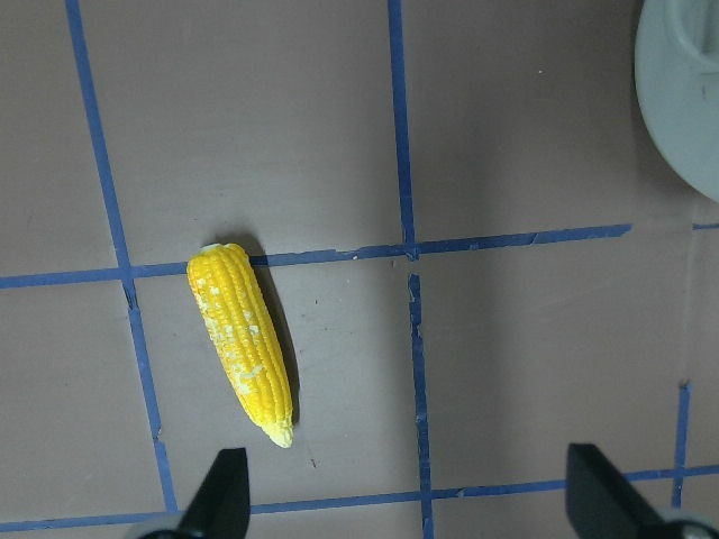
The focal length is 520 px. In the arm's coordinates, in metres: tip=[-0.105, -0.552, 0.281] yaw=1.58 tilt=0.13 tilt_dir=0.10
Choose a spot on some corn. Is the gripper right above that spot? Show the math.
Corn: at (242, 341)
Going straight down, the gripper lands at: (373, 261)
Offset right in the picture: about -0.107 m
Offset up in the picture: about -0.056 m
Picture right, in the arm's axes = (cos(yaw), sin(yaw)) = (cos(1.58), sin(1.58)) = (-0.009, 1.000)
Picture up, in the arm's axes = (-sin(yaw), cos(yaw)) = (-1.000, -0.009)
Move = offset right * picture right + offset up * picture up = -0.107 * (-0.009, 1.000) + (-0.056) * (-1.000, -0.009) = (0.057, -0.106) m
Target = tip + move = (-0.105, -0.552) + (0.057, -0.106) = (-0.048, -0.658) m
Length of the move = sqrt(0.057^2 + (-0.106)^2) = 0.120 m
Lined up (within 0.02 m)? 0.120 >= 0.02, so no
